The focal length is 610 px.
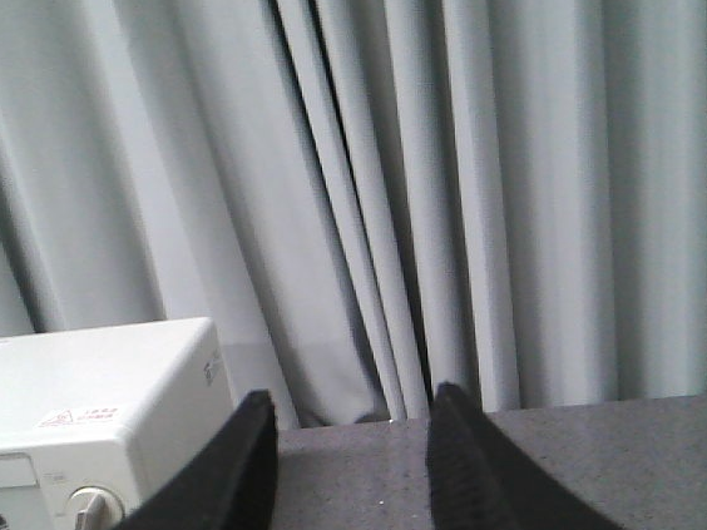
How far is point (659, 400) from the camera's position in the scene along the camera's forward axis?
698 mm

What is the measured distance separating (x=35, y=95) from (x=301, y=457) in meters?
0.487

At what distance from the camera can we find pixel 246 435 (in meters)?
0.095

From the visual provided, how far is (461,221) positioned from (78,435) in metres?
0.469

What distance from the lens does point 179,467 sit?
0.429 meters

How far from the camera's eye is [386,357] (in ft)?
2.391

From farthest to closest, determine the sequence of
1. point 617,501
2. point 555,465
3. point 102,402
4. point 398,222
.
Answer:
point 398,222 > point 555,465 > point 617,501 > point 102,402

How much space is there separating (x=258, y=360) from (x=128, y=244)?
8.24 inches

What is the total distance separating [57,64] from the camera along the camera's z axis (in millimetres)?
674

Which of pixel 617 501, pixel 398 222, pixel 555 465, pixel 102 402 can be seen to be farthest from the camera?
pixel 398 222

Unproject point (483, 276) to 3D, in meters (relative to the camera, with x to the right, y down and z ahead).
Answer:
(0.147, 0.013, 0.695)

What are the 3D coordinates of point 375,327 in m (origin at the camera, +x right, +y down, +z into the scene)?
(0.026, 0.073, 0.716)

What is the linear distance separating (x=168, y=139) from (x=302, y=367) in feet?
1.042

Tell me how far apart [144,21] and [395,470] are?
0.531 m

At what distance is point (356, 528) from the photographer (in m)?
0.567

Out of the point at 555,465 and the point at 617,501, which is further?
the point at 555,465

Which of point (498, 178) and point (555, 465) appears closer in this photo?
point (555, 465)

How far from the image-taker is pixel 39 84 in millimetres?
668

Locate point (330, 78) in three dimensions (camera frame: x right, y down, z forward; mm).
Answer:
(-25, -202, 667)

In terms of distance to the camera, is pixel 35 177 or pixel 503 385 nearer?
pixel 35 177

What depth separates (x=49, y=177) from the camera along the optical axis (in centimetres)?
68.5

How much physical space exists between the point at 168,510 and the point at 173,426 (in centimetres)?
39.6

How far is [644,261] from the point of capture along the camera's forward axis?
0.706m
